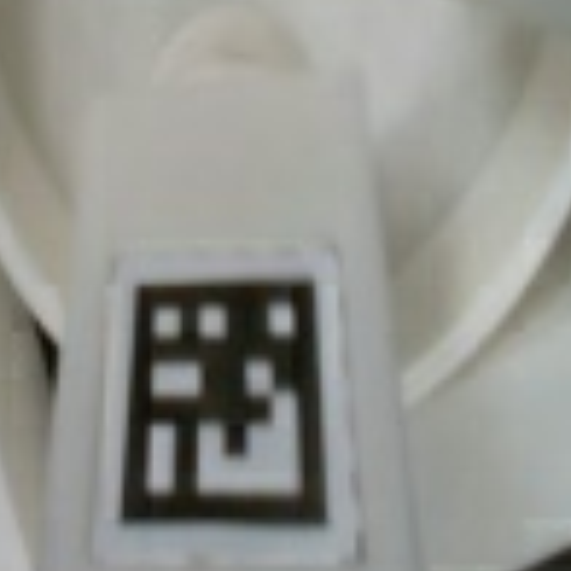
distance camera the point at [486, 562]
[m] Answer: It's about 0.145 metres away.
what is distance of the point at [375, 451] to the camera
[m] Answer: The camera is 0.076 metres from the point at [375, 451].
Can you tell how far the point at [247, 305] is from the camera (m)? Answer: 0.084 metres from the camera.
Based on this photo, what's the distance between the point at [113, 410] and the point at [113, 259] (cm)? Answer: Somewhere around 1.1 centimetres.
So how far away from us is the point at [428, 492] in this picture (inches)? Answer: Close to 5.6 inches.
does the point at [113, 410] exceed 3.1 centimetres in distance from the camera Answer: Yes
